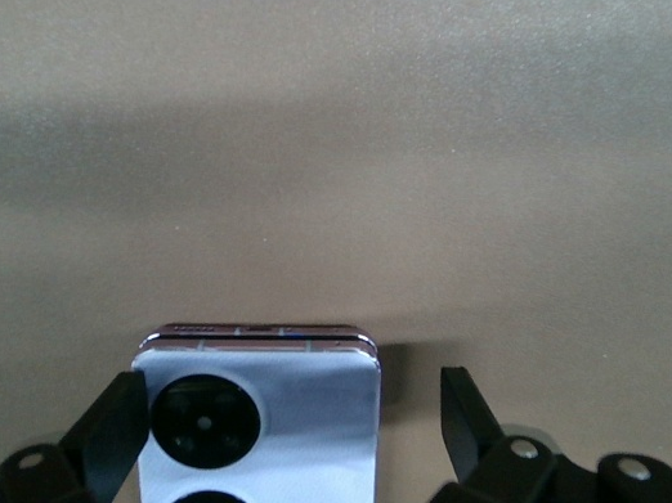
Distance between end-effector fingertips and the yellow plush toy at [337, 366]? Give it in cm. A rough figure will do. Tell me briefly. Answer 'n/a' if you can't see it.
n/a

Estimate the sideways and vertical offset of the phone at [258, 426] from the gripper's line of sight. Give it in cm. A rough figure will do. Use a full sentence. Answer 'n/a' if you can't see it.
To point right at the phone at [258, 426], I need to shift 1 cm to the left and 1 cm down.

